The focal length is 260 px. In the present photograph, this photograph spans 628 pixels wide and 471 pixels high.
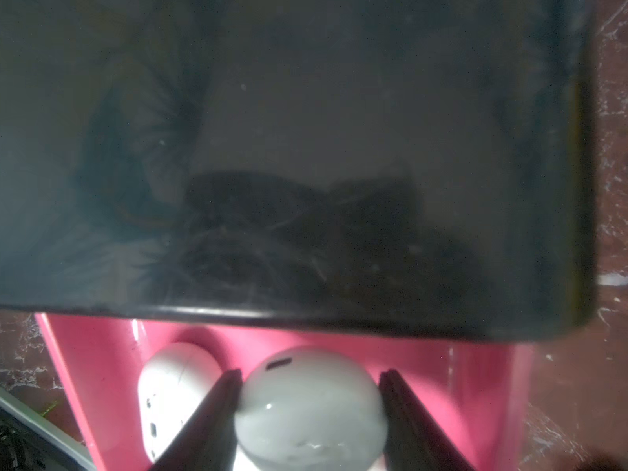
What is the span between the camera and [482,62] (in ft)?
0.162

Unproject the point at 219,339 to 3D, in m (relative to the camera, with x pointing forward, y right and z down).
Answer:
(0.130, -0.047, 0.048)

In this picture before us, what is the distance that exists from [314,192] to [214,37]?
1.64 inches

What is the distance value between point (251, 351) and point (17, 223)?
9.5cm

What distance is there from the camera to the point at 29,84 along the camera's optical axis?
2.84 inches

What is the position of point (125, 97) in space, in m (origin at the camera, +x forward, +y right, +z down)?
(0.065, -0.048, -0.033)

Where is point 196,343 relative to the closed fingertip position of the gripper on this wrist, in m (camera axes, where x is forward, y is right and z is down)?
(0.036, -0.057, 0.001)

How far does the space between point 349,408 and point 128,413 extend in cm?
12.6

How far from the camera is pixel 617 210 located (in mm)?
198

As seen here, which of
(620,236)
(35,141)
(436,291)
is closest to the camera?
(436,291)

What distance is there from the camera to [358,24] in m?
0.054

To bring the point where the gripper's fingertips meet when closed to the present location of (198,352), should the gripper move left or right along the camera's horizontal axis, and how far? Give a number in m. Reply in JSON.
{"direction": "left", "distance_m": 0.053}

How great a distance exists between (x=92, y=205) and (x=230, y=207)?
0.040 metres

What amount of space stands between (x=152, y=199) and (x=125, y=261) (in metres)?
0.017

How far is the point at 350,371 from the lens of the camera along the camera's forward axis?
87 millimetres

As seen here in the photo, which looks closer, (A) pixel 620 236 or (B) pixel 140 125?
(B) pixel 140 125

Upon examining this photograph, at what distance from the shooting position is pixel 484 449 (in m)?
0.089

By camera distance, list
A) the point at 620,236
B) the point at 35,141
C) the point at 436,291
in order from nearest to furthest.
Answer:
the point at 436,291 → the point at 35,141 → the point at 620,236

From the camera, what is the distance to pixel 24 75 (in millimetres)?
72

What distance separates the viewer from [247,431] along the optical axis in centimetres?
8.1

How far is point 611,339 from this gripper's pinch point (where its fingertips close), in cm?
24.6

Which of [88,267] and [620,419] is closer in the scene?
[88,267]

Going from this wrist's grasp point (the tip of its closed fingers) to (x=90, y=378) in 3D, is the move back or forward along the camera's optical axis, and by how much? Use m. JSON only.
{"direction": "forward", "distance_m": 0.024}

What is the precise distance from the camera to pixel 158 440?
4.85 inches

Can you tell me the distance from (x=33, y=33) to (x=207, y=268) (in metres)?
0.081

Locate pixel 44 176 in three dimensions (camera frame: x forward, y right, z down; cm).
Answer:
(7.2, -7.6, -1.5)

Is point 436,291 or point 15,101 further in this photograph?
point 15,101
